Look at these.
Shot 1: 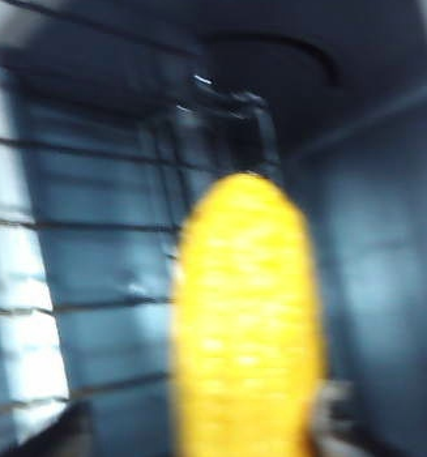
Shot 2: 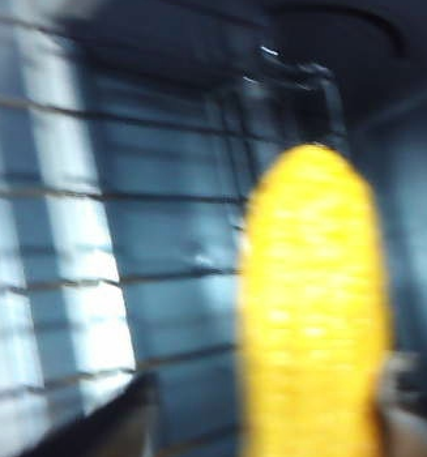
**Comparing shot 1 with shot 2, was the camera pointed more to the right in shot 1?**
yes

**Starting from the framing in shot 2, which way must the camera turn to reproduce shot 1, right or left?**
right

